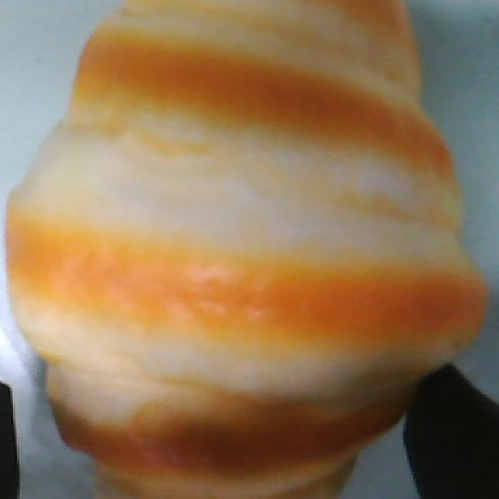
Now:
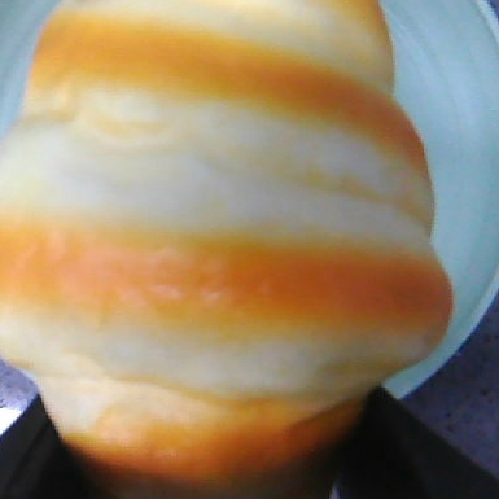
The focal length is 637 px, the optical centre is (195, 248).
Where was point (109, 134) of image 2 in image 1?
moved
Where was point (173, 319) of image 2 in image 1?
moved
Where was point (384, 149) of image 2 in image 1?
moved
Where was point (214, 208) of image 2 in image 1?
moved
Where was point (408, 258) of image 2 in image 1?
moved
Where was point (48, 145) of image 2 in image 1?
moved
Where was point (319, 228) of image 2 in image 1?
moved
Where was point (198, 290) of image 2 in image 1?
moved
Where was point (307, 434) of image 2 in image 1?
moved
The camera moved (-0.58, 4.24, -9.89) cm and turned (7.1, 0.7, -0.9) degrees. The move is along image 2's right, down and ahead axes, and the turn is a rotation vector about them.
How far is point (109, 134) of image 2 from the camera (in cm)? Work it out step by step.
Match in image 1: it moved, so can't triangulate
Depth by eye: about 8.4 cm
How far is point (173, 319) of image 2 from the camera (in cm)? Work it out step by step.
Match in image 1: it moved, so can't triangulate
Depth by eye: about 7.9 cm
